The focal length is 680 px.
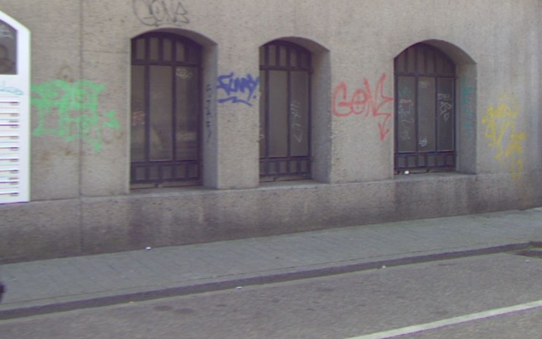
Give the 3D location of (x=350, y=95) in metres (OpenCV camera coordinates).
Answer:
(1.04, -0.95, 9.11)

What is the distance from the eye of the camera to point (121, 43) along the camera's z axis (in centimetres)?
717

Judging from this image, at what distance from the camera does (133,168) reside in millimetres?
8736

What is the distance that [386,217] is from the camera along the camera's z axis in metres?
9.51

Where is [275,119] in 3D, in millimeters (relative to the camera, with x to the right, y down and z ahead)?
(51, -727, 10130)

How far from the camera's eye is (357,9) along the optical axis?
29.9 ft

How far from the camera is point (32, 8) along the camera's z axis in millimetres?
6579

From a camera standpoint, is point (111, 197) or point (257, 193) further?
point (257, 193)

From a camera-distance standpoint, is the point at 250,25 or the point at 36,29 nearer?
the point at 36,29

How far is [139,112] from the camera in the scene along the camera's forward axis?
25.4 feet

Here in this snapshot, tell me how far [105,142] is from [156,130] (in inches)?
71.6

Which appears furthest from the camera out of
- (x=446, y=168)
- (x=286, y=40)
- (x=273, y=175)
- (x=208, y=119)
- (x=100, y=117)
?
(x=446, y=168)

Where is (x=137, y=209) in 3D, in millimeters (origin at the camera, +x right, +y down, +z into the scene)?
(-1475, 418, 7376)

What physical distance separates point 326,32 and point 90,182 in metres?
3.65

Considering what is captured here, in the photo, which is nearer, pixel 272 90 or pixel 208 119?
pixel 208 119

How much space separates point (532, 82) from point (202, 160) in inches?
241

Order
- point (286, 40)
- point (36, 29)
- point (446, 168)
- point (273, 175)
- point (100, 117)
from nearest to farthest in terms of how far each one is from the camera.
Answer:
point (36, 29) < point (100, 117) < point (286, 40) < point (273, 175) < point (446, 168)

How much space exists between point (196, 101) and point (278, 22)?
4.67ft

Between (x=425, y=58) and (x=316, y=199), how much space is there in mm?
5211

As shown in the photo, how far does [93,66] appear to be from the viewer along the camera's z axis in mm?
7012

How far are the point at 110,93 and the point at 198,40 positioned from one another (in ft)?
4.55

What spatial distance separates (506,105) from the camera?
10992mm

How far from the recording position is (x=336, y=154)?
9.03 m
